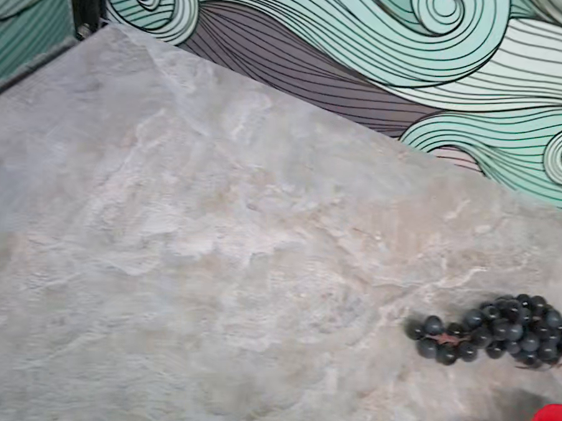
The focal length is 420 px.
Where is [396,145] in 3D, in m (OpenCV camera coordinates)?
(0.175, -0.091, 0.613)

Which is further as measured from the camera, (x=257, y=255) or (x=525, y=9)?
(x=525, y=9)

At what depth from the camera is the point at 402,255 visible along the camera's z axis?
0.457m

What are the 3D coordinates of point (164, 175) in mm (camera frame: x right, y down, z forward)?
(-107, -31, 469)

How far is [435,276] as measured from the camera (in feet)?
1.460

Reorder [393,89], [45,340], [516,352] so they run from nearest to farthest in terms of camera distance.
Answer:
[45,340] < [516,352] < [393,89]

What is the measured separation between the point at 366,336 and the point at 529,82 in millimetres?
435

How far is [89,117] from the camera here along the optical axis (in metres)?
0.504

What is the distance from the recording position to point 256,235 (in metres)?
0.438

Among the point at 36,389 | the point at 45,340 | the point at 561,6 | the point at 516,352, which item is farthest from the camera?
the point at 561,6

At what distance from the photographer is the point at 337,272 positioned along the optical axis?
0.423m

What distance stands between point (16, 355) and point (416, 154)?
1.615 ft

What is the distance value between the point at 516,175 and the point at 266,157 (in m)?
0.417

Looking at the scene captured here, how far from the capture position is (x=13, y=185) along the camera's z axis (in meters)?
0.426

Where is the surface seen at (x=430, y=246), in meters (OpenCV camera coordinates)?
(0.181, 0.041, 0.478)

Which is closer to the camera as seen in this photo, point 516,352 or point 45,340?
point 45,340

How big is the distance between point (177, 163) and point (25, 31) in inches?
9.94

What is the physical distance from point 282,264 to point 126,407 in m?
0.165

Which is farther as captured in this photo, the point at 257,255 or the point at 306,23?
the point at 306,23

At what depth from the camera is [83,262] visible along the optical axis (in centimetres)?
38.4

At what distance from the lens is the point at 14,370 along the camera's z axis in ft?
1.051

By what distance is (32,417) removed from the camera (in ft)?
0.989

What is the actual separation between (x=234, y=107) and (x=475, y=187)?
356 mm
